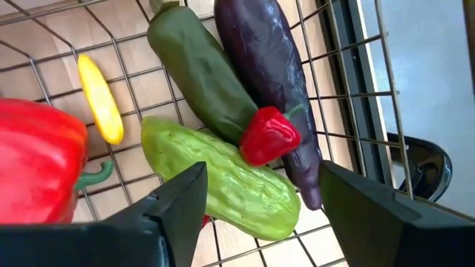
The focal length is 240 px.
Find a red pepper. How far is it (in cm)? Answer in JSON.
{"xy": [37, 167], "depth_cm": 11.6}
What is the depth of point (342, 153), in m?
0.205
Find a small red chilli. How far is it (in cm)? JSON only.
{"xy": [269, 135], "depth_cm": 13.9}
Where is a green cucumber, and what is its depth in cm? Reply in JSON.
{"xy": [222, 174], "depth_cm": 14.6}
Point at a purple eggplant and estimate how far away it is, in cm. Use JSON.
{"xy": [271, 81], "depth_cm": 15.4}
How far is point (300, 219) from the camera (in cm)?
21.2
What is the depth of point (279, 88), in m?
0.155
